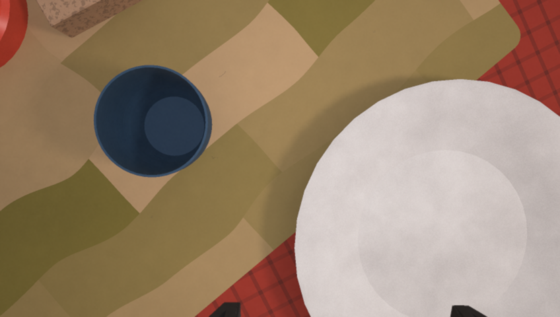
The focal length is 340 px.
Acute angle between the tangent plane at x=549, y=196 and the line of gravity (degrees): 69 degrees
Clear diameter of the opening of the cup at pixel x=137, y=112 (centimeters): 6.0 centimetres
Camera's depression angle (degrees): 86 degrees
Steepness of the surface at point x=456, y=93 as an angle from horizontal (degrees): 23 degrees
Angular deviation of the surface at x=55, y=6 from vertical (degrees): 90 degrees
